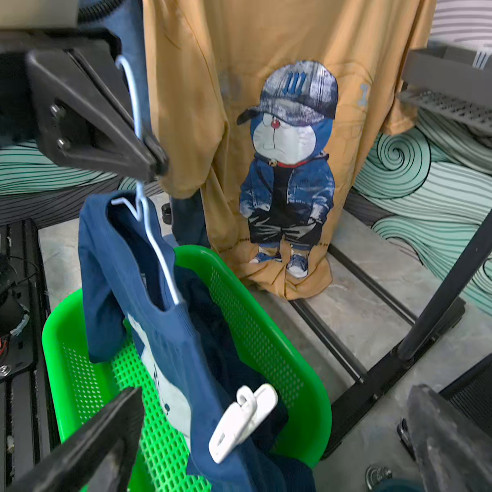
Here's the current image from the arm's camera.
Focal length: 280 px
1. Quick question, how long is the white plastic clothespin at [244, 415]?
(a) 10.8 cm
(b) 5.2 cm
(b) 5.2 cm
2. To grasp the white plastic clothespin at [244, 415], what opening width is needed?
1.9 cm
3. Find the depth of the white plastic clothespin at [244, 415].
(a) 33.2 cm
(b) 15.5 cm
(b) 15.5 cm
